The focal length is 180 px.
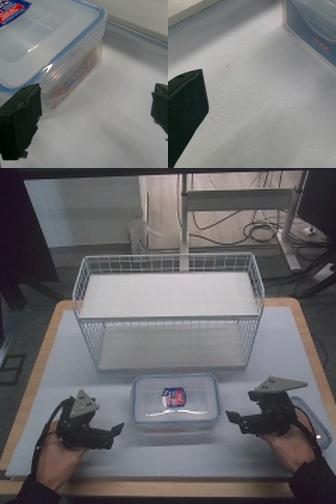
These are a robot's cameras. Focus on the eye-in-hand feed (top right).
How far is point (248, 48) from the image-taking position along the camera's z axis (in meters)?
0.176

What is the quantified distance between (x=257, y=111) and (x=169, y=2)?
14.8 centimetres

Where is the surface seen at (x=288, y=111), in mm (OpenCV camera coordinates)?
(29, 22, 140)

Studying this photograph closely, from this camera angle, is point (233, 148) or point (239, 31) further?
point (239, 31)

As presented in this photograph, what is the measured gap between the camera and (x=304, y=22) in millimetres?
152

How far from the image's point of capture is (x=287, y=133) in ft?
0.434

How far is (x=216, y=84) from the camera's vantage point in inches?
6.34

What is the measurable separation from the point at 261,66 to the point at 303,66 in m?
0.038

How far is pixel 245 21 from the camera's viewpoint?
194 mm

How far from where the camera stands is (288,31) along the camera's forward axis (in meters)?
0.180

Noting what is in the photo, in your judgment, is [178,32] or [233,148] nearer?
[233,148]

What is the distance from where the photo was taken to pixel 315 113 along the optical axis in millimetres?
136

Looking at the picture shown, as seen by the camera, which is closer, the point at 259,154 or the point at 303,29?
the point at 259,154

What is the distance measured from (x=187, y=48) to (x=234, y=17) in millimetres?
58

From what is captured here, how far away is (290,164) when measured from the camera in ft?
0.400

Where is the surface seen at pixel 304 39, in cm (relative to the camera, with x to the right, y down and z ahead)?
(5.1, -4.3, 16.8)

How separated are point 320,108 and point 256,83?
0.057 metres

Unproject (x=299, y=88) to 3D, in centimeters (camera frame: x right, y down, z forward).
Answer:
(4.0, 0.4, 14.8)

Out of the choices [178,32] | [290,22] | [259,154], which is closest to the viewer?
[259,154]

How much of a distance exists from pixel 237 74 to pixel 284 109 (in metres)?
0.053

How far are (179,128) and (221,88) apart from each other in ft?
0.272

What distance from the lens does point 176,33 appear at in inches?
7.73

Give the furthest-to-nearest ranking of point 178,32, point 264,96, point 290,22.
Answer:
point 178,32, point 290,22, point 264,96
